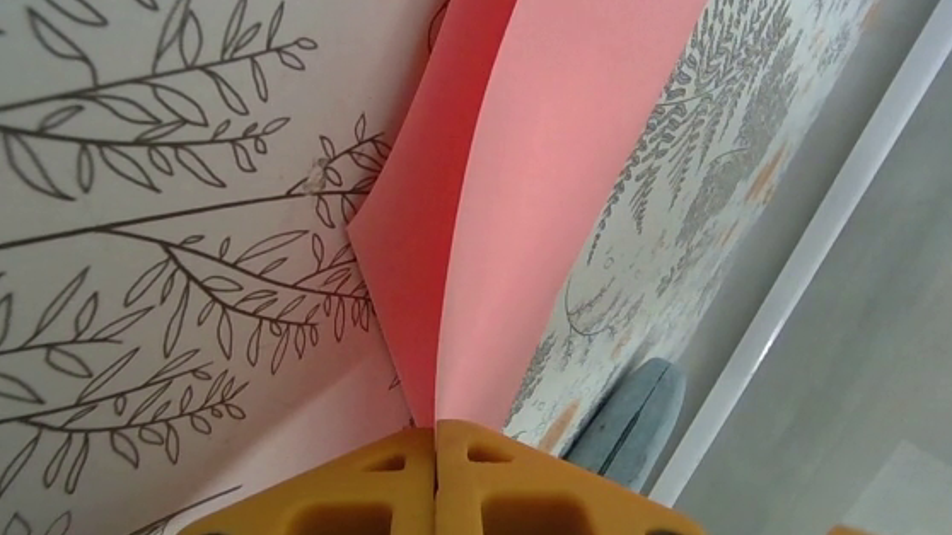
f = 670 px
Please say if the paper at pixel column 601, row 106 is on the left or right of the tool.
Right

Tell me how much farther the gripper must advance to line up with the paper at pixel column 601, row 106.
56 mm

